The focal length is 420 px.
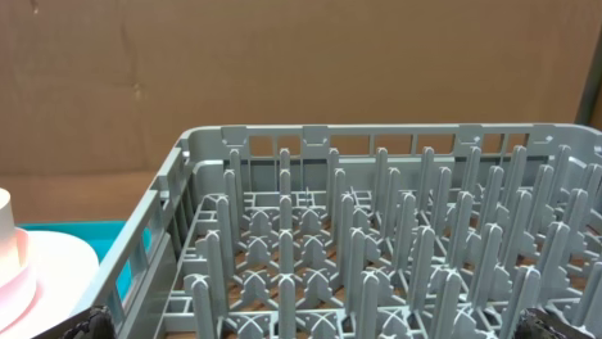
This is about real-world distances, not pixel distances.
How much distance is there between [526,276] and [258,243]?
0.225m

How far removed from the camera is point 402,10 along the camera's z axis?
53.9 centimetres

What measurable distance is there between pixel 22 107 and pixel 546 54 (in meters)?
0.717

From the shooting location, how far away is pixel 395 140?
0.510m

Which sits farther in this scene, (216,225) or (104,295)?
(216,225)

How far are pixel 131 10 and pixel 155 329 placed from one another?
387mm

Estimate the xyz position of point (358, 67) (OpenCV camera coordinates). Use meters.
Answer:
(0.079, -0.138, 0.565)

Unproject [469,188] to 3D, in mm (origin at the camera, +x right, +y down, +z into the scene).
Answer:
(197, 22, 480)

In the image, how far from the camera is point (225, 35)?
0.535m

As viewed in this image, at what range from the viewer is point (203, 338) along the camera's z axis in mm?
259

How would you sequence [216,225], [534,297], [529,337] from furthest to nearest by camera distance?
1. [216,225]
2. [534,297]
3. [529,337]

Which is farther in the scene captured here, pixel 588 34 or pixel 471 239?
pixel 588 34

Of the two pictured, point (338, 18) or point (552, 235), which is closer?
point (552, 235)

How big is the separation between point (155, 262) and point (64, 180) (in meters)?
0.338

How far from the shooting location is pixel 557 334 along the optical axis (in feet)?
0.254

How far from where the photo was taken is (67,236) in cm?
40.1

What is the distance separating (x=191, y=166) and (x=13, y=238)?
18.1 cm

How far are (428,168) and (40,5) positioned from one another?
49.5cm

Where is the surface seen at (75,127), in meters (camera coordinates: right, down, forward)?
(-0.305, -0.056, 0.571)

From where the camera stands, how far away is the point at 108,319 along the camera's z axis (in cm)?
9.4

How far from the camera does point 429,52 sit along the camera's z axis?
1.847 feet

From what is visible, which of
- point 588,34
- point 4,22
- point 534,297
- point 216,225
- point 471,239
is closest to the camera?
point 534,297

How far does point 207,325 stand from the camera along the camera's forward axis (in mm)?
257
